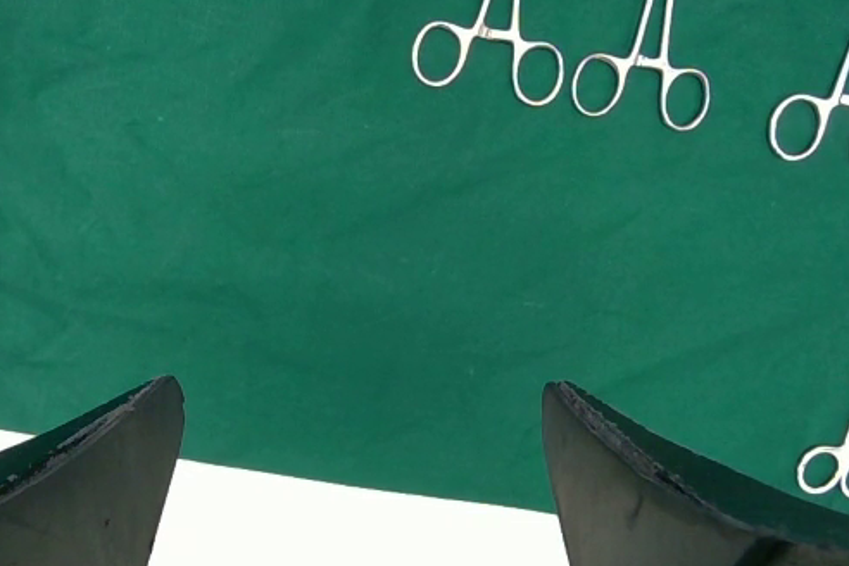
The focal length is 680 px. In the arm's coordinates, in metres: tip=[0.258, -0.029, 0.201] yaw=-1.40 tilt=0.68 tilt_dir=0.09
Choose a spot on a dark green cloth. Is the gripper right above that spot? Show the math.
Dark green cloth: at (145, 144)
Spot straight below the gripper: (356, 271)
Gap right in the picture ≈ -0.096 m
Gap up in the picture ≈ 0.059 m
Picture right, in the arm's axes = (cos(yaw), sin(yaw)) = (cos(-1.40), sin(-1.40)) = (0.170, -0.985)
Picture up, in the arm's axes = (-sin(yaw), cos(yaw)) = (0.985, 0.170)
Move = gap right × picture right + gap up × picture up = -0.096 × (0.170, -0.985) + 0.059 × (0.985, 0.170) = (0.042, 0.105) m
Target = tip + move = (0.258, -0.029) + (0.042, 0.105) = (0.300, 0.076) m
Length of the move = √(0.042² + 0.105²) = 0.113 m
Lined up (within 0.02 m)? 0.113 ≥ 0.02, so no
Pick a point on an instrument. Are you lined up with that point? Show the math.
Instrument: at (848, 454)
Spot straight below the gripper: (356, 271)
Gap right in the picture ≈ 0.268 m
Gap up in the picture ≈ -0.103 m
Picture right, in the arm's axes = (cos(yaw), sin(yaw)) = (cos(-1.40), sin(-1.40)) = (0.170, -0.985)
Picture up, in the arm's axes = (-sin(yaw), cos(yaw)) = (0.985, 0.170)
Move = gap right × picture right + gap up × picture up = 0.268 × (0.170, -0.985) + (-0.103) × (0.985, 0.170) = (-0.056, -0.281) m
Target = tip + move = (0.258, -0.029) + (-0.056, -0.281) = (0.202, -0.310) m
Length of the move = √((-0.056)² + (-0.281)²) = 0.287 m
Lined up (within 0.02 m)? 0.287 ≥ 0.02, so no
